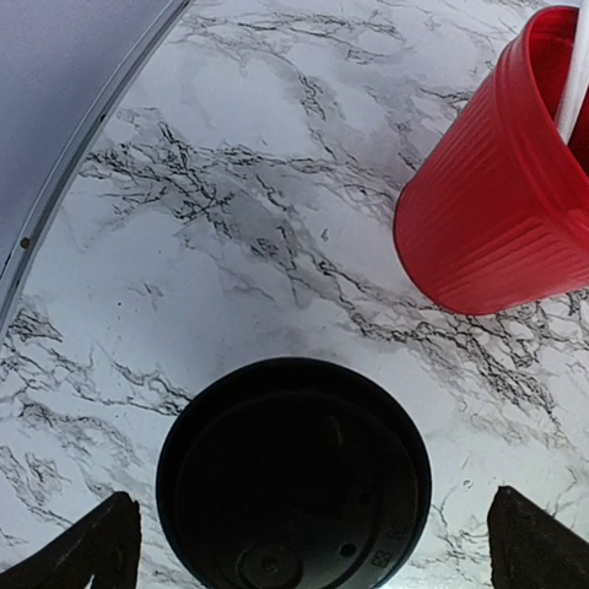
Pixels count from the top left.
the black lid less than 0.37 inches from the end effector fingertips
Format: JSON
Answer: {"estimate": false}
